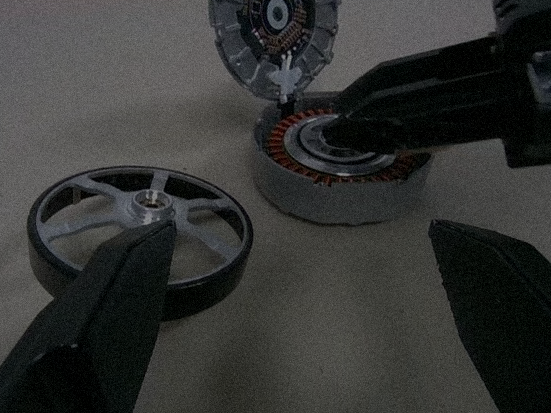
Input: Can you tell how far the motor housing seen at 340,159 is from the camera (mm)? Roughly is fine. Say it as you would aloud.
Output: one hundred eighty-five millimetres
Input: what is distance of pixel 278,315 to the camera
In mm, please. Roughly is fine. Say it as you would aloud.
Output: one hundred forty-three millimetres
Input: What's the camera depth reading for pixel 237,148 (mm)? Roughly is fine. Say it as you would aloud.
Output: two hundred thirty-five millimetres
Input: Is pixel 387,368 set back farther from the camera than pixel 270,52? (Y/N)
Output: N
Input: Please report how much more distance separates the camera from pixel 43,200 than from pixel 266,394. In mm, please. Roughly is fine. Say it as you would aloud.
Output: twenty-two millimetres
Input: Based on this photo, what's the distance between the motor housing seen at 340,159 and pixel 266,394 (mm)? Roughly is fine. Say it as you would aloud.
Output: one hundred twelve millimetres
